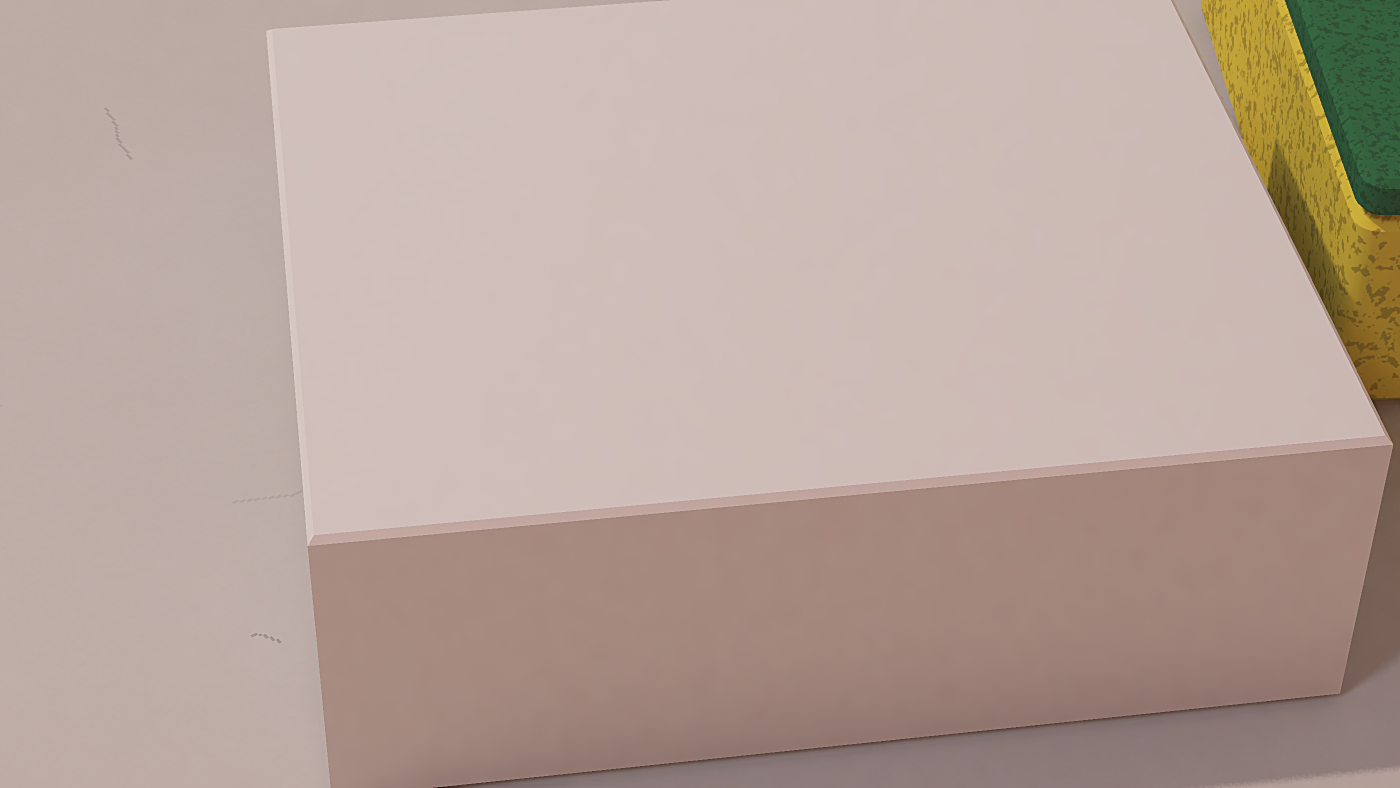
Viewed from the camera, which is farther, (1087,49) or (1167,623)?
(1087,49)

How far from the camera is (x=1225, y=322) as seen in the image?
36.8cm

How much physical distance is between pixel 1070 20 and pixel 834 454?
0.10 metres

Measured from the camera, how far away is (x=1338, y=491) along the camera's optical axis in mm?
356

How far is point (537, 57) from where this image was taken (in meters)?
0.41

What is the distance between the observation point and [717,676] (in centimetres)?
36.0

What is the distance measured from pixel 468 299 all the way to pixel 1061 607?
0.08 meters

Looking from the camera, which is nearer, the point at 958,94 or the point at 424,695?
the point at 424,695

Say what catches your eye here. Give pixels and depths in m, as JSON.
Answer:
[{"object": "box", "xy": [798, 383], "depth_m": 0.358}]

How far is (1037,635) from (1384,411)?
84 millimetres

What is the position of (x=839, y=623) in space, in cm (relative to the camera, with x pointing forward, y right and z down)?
(35.8, 1.6, 2.7)

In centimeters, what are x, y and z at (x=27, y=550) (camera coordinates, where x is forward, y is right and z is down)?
(39.7, -8.8, 2.0)

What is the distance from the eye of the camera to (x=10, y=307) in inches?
17.15

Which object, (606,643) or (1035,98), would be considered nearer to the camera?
(606,643)

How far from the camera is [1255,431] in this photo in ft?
1.16

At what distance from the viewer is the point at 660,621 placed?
0.35 m

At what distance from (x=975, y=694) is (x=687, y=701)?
0.04m

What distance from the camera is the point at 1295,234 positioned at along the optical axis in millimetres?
436
